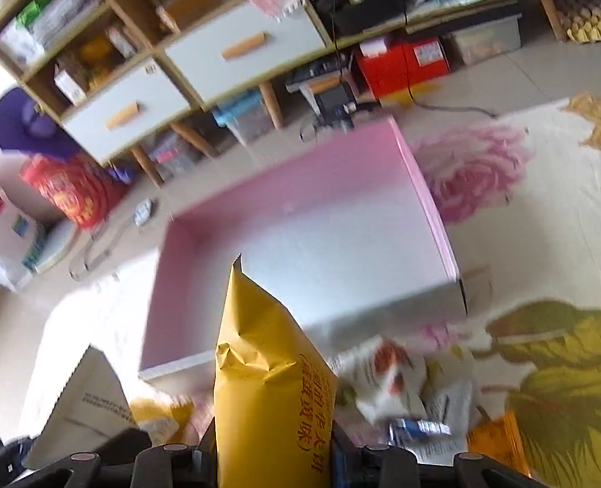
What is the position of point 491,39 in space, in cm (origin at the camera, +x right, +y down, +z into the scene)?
(52.0, -58.8, 99.7)

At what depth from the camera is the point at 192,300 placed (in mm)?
409

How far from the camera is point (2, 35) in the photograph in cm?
89.7

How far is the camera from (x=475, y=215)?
1.067ft

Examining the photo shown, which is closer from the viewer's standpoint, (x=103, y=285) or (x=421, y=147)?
(x=421, y=147)

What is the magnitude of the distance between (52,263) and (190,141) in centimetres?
78.9

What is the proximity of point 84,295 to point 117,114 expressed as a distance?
2.521 feet

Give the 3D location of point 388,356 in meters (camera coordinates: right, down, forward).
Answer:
(0.050, 0.063, 0.232)

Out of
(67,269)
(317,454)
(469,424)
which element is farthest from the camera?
(67,269)

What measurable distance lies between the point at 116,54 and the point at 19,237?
904 mm

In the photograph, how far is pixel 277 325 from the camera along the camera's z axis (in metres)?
0.118

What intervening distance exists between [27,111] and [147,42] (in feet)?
1.628

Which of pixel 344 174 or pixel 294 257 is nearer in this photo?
pixel 294 257

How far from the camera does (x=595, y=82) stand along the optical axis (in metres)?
0.820

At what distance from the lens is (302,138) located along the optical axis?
3.800ft

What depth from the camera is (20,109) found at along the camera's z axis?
3.722 feet

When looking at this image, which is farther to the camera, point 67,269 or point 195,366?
point 67,269

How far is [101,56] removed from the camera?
112.6 cm

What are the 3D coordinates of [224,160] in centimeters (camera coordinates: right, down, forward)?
(-22.9, -26.1, 128.3)

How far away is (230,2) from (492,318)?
0.986 m

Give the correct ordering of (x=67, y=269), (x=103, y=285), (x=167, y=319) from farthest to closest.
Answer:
1. (x=67, y=269)
2. (x=103, y=285)
3. (x=167, y=319)

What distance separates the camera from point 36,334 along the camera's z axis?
125.4 cm

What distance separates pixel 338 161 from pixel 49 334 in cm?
46.1
